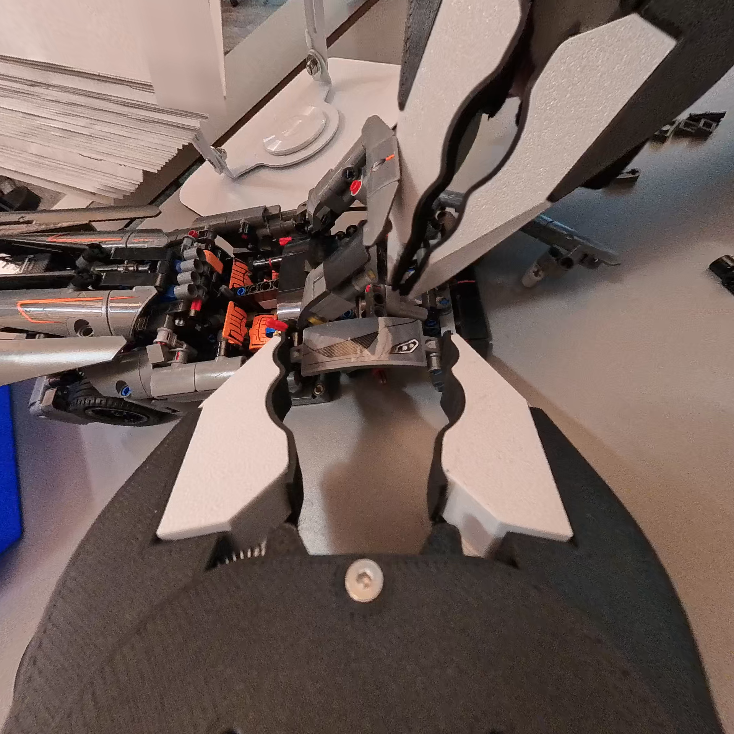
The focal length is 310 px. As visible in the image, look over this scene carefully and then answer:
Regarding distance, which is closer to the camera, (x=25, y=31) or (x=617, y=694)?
(x=617, y=694)

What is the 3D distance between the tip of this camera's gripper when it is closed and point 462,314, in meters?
0.05

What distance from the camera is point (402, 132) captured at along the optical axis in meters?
0.11

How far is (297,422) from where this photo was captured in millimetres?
179

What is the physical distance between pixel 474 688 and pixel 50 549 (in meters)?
0.27

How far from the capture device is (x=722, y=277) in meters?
0.14

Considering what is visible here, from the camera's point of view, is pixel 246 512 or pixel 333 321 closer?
pixel 246 512

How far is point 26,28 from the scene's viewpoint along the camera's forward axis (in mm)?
108

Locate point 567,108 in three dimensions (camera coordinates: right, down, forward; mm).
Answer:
(59, -76, 91)

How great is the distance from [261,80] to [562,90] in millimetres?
419

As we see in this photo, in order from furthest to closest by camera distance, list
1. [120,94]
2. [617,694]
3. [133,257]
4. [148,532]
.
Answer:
[133,257], [120,94], [148,532], [617,694]

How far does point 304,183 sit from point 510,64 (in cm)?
20.0

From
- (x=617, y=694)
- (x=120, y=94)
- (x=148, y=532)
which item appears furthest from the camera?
(x=120, y=94)

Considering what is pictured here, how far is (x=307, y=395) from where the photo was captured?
0.516 feet

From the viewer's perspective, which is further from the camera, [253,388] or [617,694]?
[253,388]

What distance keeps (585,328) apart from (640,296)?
31mm

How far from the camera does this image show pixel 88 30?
11.0 centimetres

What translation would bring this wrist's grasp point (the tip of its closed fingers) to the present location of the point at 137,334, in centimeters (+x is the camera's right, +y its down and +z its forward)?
(-11.7, -0.1, 0.5)

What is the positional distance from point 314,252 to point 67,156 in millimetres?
107

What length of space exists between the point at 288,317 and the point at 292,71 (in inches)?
14.82

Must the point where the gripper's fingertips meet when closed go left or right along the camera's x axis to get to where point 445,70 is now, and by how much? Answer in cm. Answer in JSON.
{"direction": "right", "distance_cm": 2.5}

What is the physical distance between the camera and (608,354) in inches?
5.83

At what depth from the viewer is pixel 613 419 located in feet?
0.45

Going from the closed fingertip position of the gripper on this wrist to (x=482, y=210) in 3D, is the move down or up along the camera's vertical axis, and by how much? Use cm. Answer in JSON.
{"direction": "up", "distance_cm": 4.1}

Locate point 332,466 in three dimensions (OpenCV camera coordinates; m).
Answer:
(-0.019, 0.053, 0.163)

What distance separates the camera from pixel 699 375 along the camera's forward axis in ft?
0.44

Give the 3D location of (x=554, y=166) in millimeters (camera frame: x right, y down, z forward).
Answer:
(59, -63, 97)
